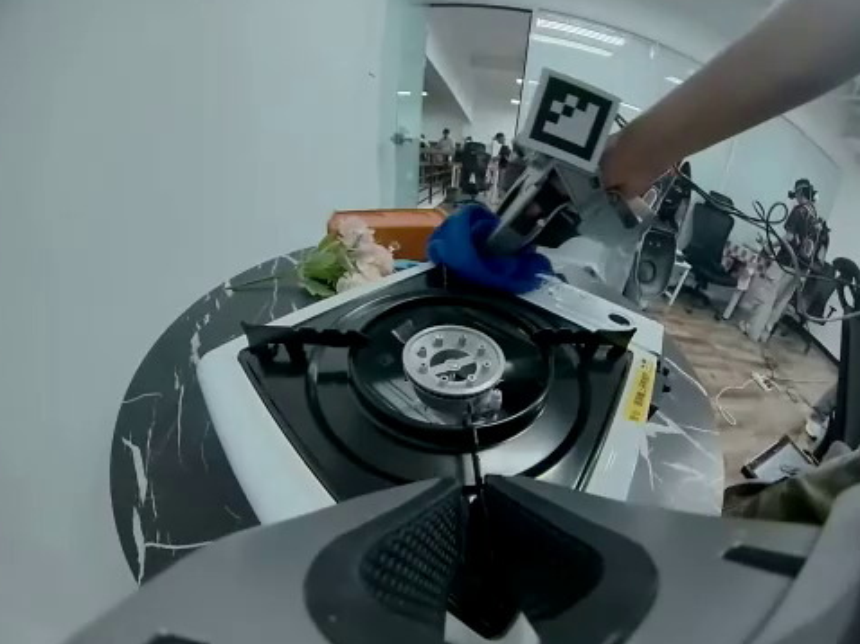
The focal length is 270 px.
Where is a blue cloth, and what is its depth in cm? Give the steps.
Pixel: (456, 243)
Opposite edges: (444, 222), (525, 290)
Size in the image = √((525 − 444)² + (290 − 222)²) = 106 px
True size ≈ 10.5 cm
Depth = focal length × true size ÷ size in the image = 270 × 10.5 ÷ 106 = 26.7 cm
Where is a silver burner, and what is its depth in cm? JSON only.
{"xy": [452, 364], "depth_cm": 15.7}
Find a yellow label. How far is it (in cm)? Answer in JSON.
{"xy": [636, 407], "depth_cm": 16.0}
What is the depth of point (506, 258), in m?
0.271
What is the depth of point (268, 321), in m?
0.326
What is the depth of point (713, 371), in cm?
171.0
